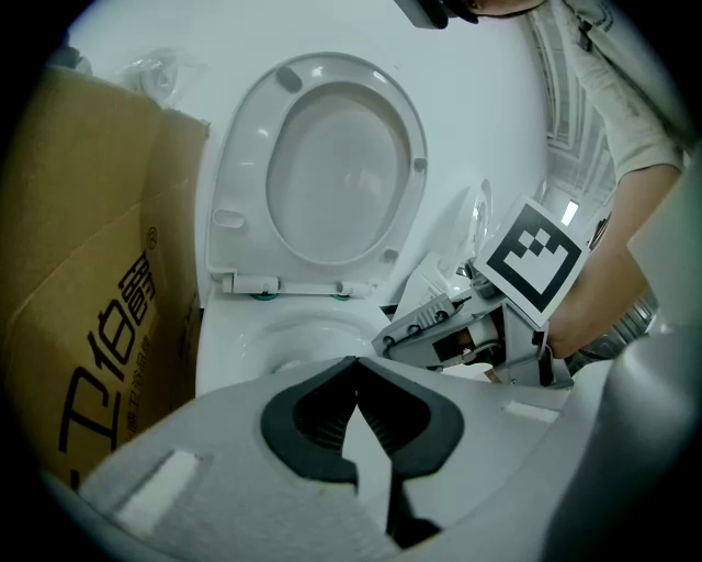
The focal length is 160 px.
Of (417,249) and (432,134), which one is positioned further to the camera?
(417,249)

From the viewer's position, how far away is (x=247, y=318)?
0.754 ft

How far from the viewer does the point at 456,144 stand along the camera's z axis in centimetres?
53.7

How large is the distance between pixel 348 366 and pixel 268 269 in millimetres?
216

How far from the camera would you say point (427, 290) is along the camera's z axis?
0.765 meters

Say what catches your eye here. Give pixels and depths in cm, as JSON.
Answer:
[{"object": "raised seat", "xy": [330, 166], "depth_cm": 22.6}]

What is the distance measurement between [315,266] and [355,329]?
0.578 ft

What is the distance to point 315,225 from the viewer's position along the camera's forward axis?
26.2cm

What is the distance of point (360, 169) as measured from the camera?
0.818 ft

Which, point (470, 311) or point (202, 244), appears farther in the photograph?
point (202, 244)

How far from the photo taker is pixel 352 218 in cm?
28.8

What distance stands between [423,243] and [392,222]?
22.59 inches

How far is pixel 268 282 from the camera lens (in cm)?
25.3

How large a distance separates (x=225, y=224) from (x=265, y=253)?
71mm

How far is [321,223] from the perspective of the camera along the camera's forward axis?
0.266 meters

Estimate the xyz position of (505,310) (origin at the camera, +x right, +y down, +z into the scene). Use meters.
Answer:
(0.100, 0.021, 0.085)

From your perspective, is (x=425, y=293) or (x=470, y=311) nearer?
(x=470, y=311)

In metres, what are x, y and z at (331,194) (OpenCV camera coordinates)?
(-0.033, -0.135, 0.250)
